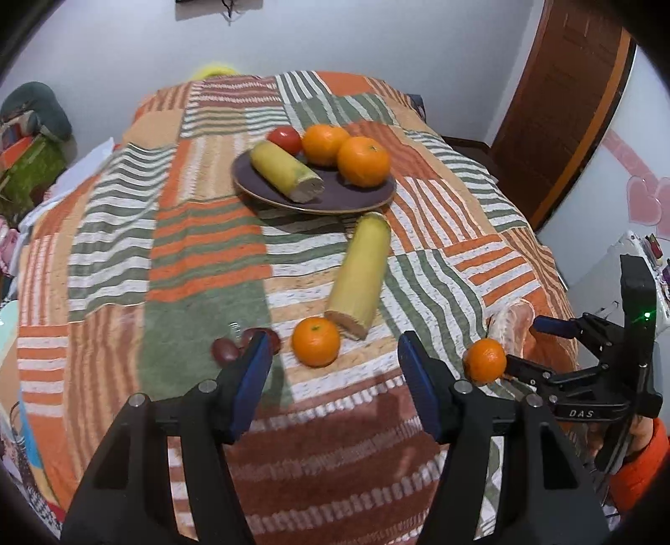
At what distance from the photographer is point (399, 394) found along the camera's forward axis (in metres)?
0.16

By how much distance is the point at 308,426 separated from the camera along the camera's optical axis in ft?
0.46

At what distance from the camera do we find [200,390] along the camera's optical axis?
69 mm

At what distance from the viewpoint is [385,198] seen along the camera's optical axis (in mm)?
263

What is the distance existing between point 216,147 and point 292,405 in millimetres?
368

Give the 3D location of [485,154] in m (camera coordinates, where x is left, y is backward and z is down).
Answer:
(-1.318, -1.817, -1.019)

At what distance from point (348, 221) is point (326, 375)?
5.99 inches

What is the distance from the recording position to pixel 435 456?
124mm

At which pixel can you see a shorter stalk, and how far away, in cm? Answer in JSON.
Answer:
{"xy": [285, 170], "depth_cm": 23.5}

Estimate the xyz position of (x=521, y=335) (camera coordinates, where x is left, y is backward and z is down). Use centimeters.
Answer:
(-18.4, -20.2, 6.5)

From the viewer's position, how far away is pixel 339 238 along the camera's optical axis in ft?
0.80

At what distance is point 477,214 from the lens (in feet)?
1.02

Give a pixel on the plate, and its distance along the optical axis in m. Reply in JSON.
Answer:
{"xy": [335, 197], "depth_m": 0.272}

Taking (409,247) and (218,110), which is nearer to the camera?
(409,247)

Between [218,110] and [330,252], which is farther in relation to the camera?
[218,110]

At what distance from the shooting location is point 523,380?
15.2cm

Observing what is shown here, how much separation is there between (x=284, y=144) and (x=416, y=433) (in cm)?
32.6

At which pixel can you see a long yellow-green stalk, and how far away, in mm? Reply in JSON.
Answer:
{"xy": [360, 281], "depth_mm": 186}

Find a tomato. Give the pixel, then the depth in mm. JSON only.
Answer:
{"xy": [285, 138], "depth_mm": 288}

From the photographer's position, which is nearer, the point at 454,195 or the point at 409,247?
the point at 409,247

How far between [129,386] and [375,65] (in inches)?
63.76
